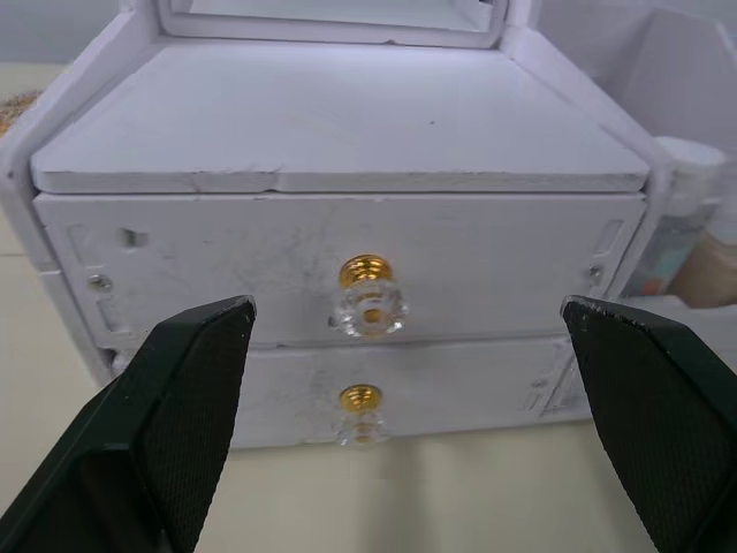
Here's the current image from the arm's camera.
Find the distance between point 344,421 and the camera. 17.0 centimetres
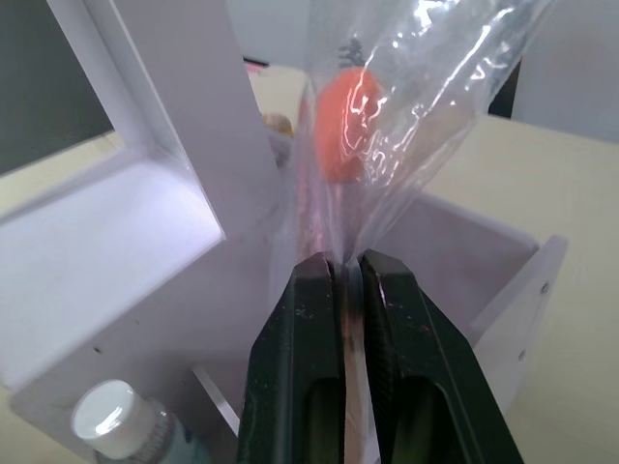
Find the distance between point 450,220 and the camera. 17.2 centimetres
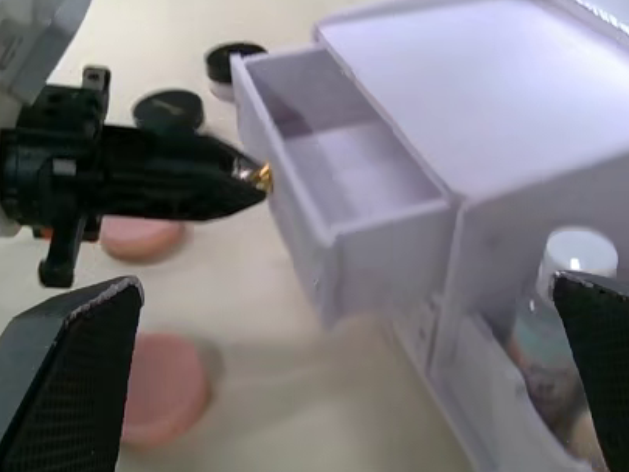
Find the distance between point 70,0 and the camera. 20.4 centimetres
